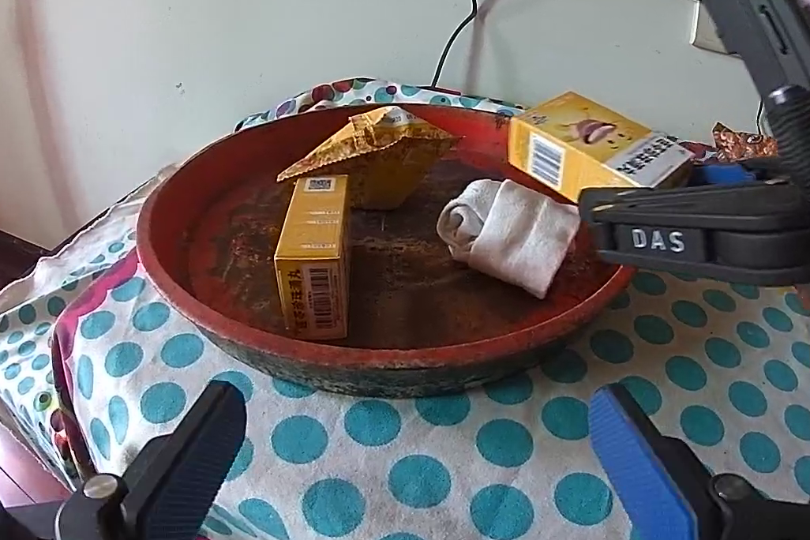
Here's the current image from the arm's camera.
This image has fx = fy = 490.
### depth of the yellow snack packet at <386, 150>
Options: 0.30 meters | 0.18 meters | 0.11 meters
0.30 meters

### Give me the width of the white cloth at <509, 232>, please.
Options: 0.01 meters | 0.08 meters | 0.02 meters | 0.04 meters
0.08 meters

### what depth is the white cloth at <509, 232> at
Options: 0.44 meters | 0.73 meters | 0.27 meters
0.27 meters

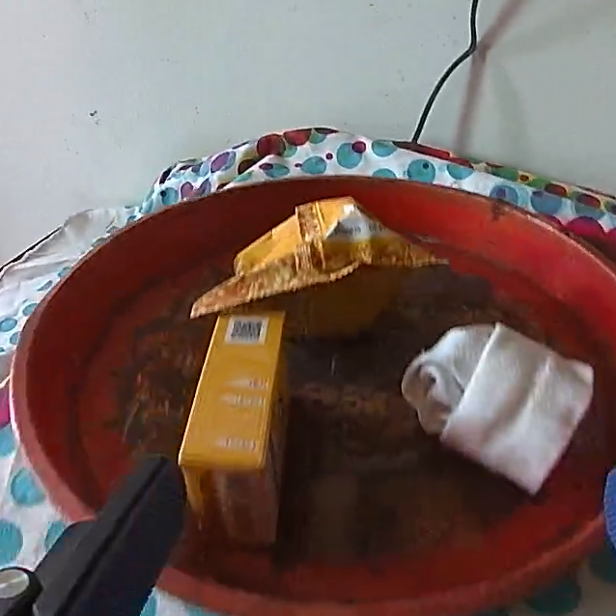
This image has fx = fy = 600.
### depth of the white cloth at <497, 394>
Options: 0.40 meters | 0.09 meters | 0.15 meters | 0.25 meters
0.25 meters

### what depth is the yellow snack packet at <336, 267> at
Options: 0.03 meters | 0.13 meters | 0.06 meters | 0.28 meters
0.28 meters

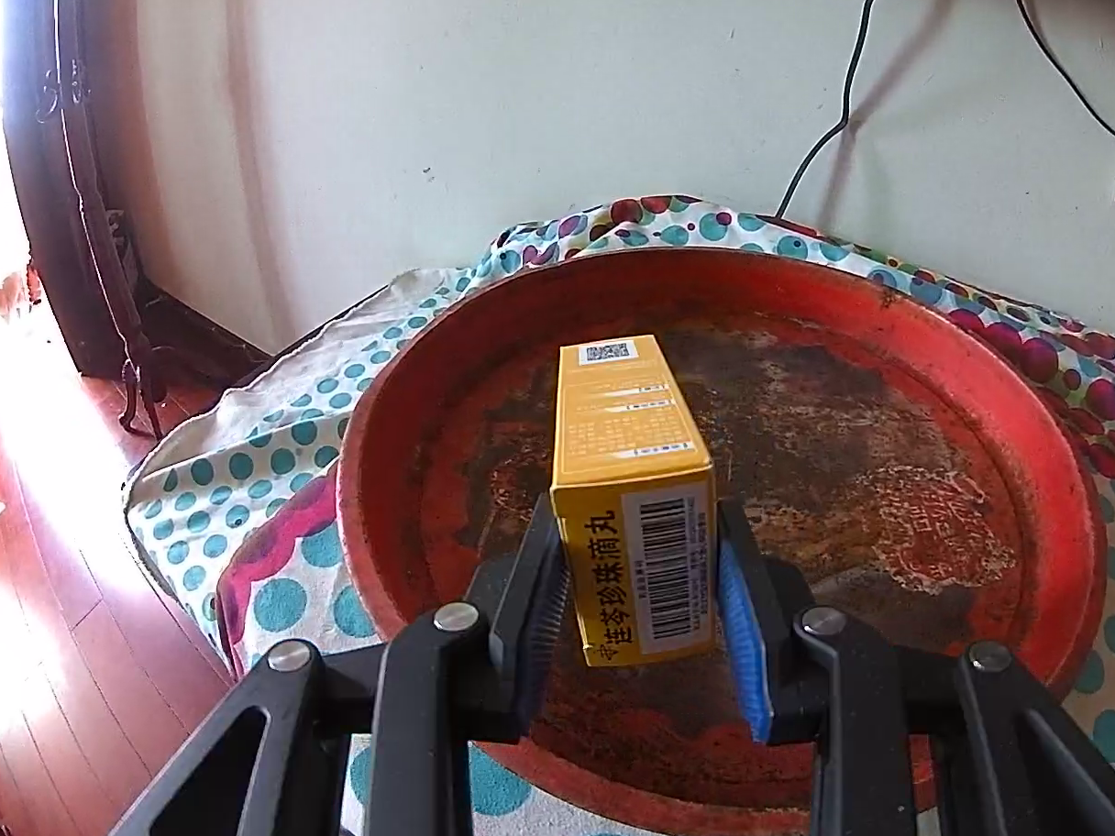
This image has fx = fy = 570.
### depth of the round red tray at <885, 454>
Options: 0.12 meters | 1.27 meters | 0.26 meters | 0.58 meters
0.26 meters

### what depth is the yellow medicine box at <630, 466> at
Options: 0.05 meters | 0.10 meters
0.10 meters

